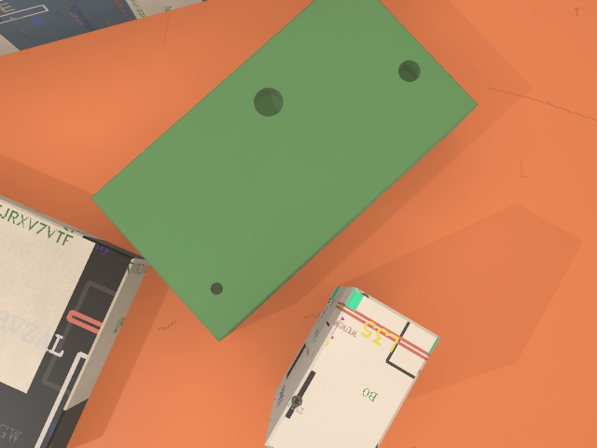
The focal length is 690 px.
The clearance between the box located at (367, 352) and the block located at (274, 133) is 0.014 m.
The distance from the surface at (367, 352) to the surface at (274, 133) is 0.089 m.
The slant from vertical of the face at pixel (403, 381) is 90°.
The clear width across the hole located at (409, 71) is 0.008 m.
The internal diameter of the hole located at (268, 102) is 0.010 m.
